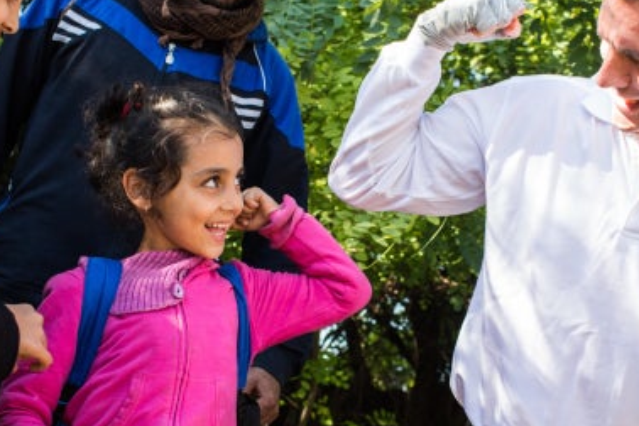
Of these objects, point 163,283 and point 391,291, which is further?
point 391,291

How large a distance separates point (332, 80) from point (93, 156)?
1.44m

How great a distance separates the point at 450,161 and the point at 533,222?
25cm

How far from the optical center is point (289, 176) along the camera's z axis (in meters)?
3.35

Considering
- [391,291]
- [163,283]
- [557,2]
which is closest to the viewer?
[163,283]

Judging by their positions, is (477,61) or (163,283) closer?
(163,283)

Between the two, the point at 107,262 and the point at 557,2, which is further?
the point at 557,2

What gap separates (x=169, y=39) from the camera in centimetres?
323

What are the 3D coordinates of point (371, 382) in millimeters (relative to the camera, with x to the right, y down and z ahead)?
(203, 669, 5652)

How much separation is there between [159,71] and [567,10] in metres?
1.61

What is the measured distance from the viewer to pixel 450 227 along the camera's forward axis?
14.4 ft

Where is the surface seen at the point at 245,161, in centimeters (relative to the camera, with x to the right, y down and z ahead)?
(-17, -12, 335)

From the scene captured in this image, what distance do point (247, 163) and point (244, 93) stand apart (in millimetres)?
175

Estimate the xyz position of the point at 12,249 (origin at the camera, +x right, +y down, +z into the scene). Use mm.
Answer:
(-666, 79, 3153)

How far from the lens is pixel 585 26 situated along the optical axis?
4334 mm

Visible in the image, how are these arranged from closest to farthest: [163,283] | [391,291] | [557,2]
1. [163,283]
2. [557,2]
3. [391,291]

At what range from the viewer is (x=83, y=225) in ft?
10.4

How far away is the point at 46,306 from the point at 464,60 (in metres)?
2.13

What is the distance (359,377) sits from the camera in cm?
556

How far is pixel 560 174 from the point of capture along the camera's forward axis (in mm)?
3122

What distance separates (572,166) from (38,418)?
1250 millimetres

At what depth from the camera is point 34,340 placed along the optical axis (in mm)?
2406

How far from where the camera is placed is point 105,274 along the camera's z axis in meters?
2.86
